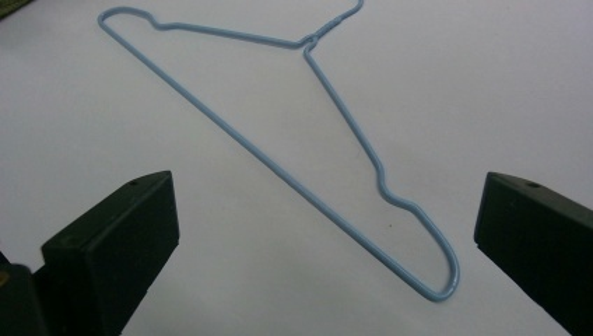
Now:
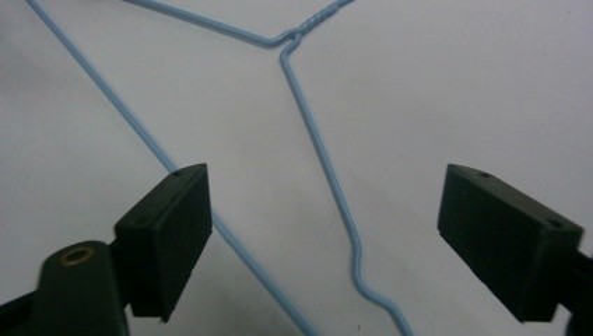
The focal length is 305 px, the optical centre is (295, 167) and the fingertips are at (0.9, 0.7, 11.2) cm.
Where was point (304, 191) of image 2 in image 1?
[333, 137]
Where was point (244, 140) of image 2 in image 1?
[284, 109]
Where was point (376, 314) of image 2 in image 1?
[403, 215]
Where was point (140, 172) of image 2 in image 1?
[206, 137]
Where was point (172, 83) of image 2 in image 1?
[225, 77]
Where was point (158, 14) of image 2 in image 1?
[209, 35]
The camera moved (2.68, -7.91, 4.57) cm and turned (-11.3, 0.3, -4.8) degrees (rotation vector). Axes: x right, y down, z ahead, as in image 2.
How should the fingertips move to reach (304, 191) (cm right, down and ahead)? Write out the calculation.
Match in image 1: (333, 137)
Lens distortion: small
With the camera's turn undone = (333, 137) rotated by (11.3, -0.3, 4.8) degrees = (338, 78)
Disparity in y = 78 − 191 = -113 px
Pixels from centre = 78 − 167 = -89 px
Depth = (focal length × move down − pixels from centre × move ahead) / disparity = (305 × (-7.91) − (-89) × 4.57) / (-113) = (-2412.55 − (-406.73)) / (-113) = -2005.82 / (-113) = 17.8 cm
Right of the camera = (x − centre x) × depth / focal length = (304 − 295) × 17.8 / 305 = 0.5 cm
Down from the camera = (y − centre y) × depth / focal length = (191 − 167) × 17.8 / 305 = 1.4 cm
From the fingertips = (right, down, depth) − fingertips = (0.5, 1.4, 17.8) − (0.9, 0.7, 11.2) = (-0.4, 0.7, 6.6) cm
Between the fingers? no
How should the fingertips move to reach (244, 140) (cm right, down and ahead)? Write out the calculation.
Match in image 1: (284, 109)
Lens distortion: small
With the camera's turn undone = (284, 109) rotated by (11.3, -0.3, 4.8) degrees = (290, 43)
Disparity in y = 43 − 140 = -97 px
Pixels from centre = 43 − 167 = -124 px
Depth = (focal length × move down − pixels from centre × move ahead) / disparity = (305 × (-7.91) − (-124) × 4.57) / (-97) = (-2412.55 − (-566.68)) / (-97) = -1845.87 / (-97) = 19.0 cm
Right of the camera = (x − centre x) × depth / focal length = (244 − 295) × 19.0 / 305 = -3.2 cm
Down from the camera = (y − centre y) × depth / focal length = (140 − 167) × 19.0 / 305 = -1.7 cm
From the fingertips = (right, down, depth) − fingertips = (-3.2, -1.7, 19.0) − (0.9, 0.7, 11.2) = (-4.1, -2.4, 7.8) cm
Between the fingers? no
